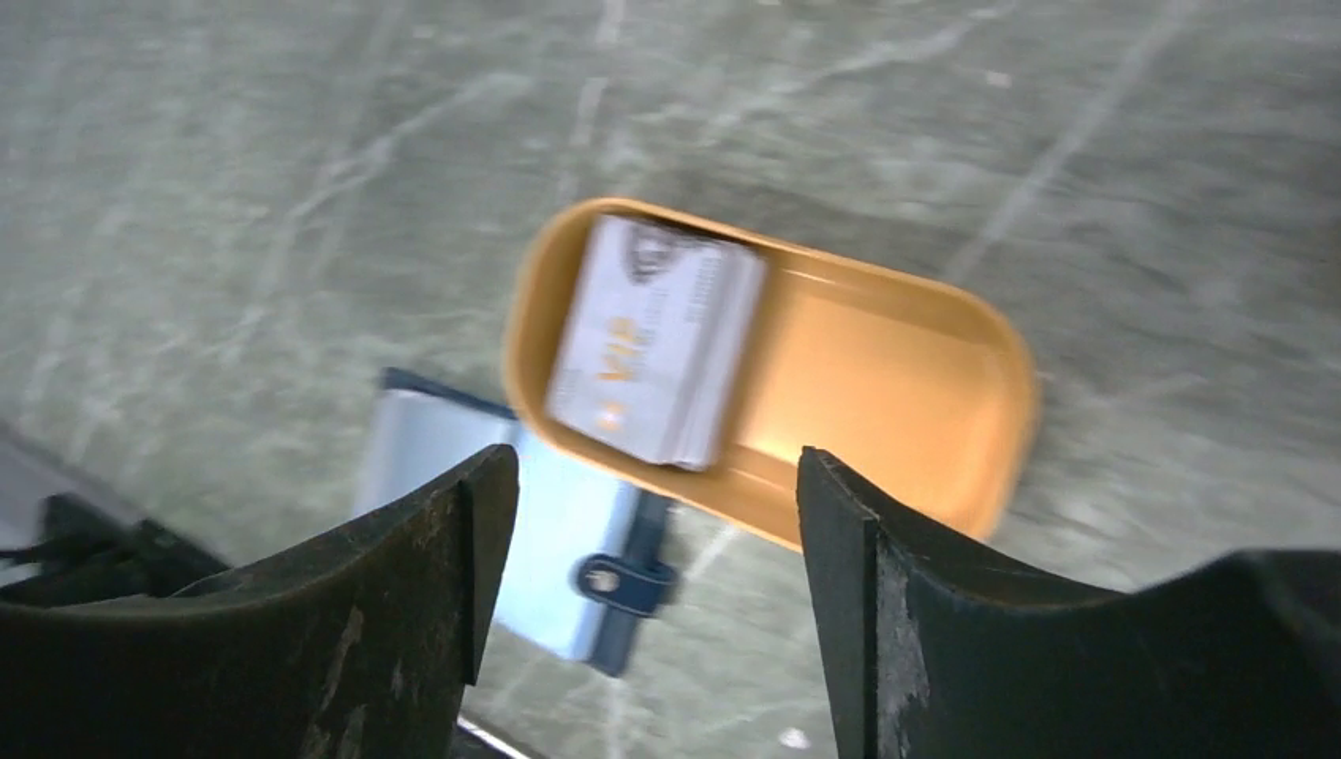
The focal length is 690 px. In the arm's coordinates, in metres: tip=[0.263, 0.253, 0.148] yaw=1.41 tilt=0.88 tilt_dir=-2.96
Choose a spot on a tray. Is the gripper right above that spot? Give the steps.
Tray: pixel (886, 364)
Spot straight below the gripper: (797, 404)
Offset right in the picture ≈ 0.035 m
Offset up in the picture ≈ 0.017 m
Picture right, in the arm's axes = (cos(yaw), sin(yaw)) = (cos(1.41), sin(1.41)) = (0.160, 0.987)
Picture up, in the arm's axes = (-sin(yaw), cos(yaw)) = (-0.987, 0.160)
Move = offset right × picture right + offset up × picture up = 0.035 × (0.160, 0.987) + 0.017 × (-0.987, 0.160) = (-0.011, 0.037) m
New position = tip + move = (0.263, 0.253) + (-0.011, 0.037) = (0.252, 0.290) m
Length of the move = √((-0.011)² + 0.037²) = 0.039 m
Lined up (within 0.02 m)? 0.039 ≥ 0.02, so no
